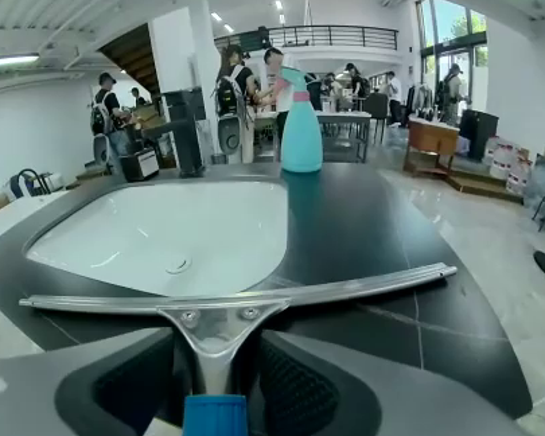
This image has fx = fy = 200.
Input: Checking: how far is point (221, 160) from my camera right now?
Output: 118.0in
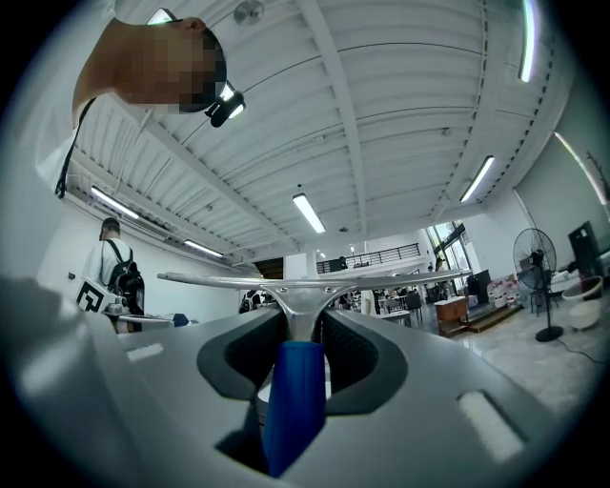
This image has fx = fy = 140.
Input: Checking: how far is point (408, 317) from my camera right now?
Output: 90.1in
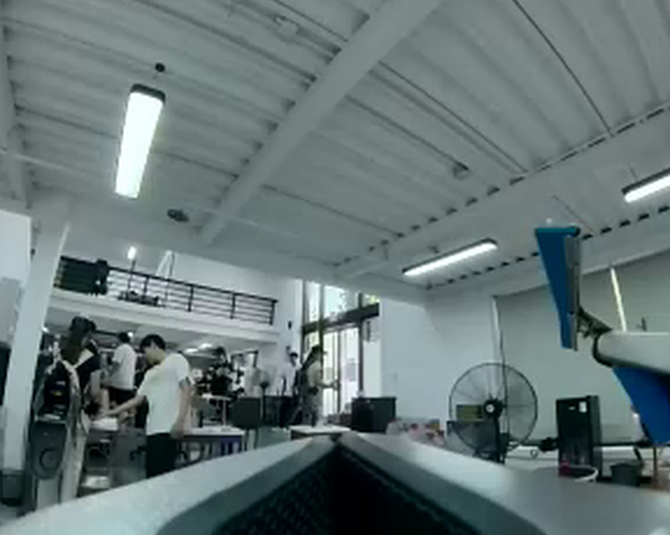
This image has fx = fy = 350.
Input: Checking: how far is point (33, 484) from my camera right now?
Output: 76.0in
